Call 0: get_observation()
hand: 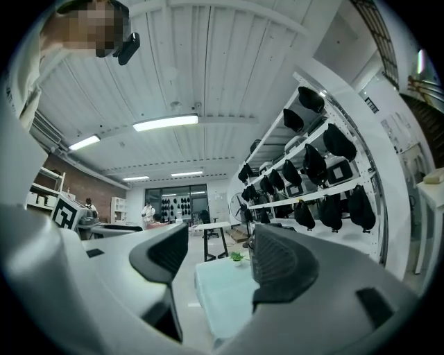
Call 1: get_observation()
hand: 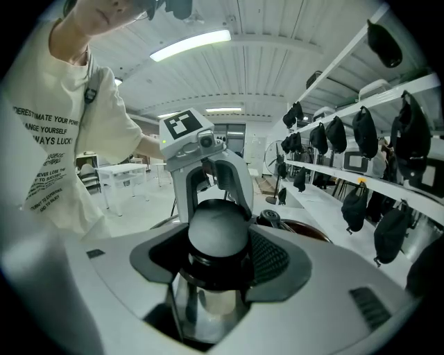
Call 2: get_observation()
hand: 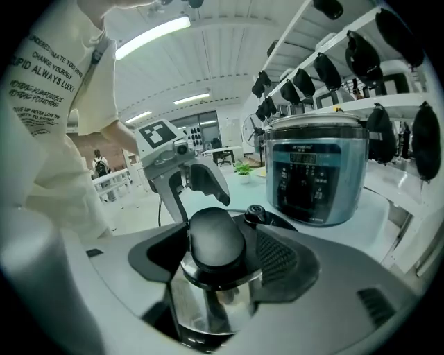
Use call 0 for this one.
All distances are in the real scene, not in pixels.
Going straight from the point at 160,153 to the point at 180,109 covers 2.10 metres.
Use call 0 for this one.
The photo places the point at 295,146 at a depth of 1.01 metres.
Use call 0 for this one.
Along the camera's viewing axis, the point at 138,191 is 4.55 metres out.
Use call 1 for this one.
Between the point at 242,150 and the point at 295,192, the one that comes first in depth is the point at 295,192.
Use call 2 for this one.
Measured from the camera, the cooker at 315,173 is 0.12 metres away.
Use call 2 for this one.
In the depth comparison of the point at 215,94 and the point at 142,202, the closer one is the point at 142,202.
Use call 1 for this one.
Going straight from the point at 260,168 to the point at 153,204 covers 4.01 metres.
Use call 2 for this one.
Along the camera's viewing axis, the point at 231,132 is 4.34 metres out.
